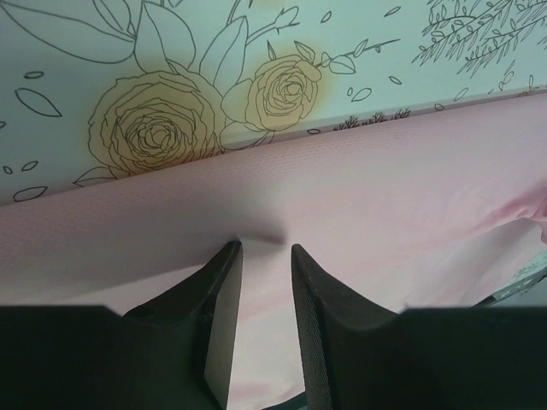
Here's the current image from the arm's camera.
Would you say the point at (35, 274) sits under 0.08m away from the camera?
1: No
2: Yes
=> 1
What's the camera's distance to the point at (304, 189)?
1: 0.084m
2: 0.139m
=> 2
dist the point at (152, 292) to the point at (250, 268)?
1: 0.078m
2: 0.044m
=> 2
